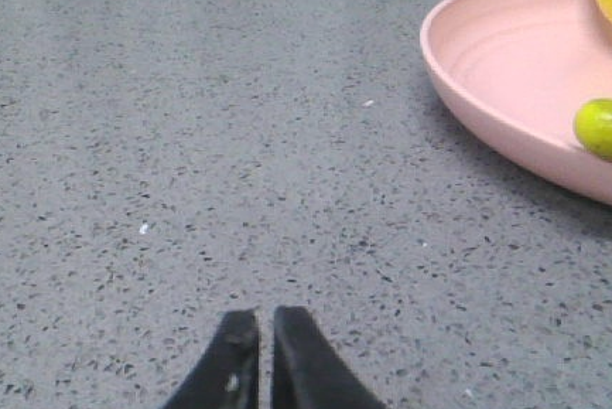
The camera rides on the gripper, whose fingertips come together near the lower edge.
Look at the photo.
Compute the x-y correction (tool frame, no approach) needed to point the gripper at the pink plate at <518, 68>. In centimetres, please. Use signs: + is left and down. (-11.4, -1.6)
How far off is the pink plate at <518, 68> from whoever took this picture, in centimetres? 30.6
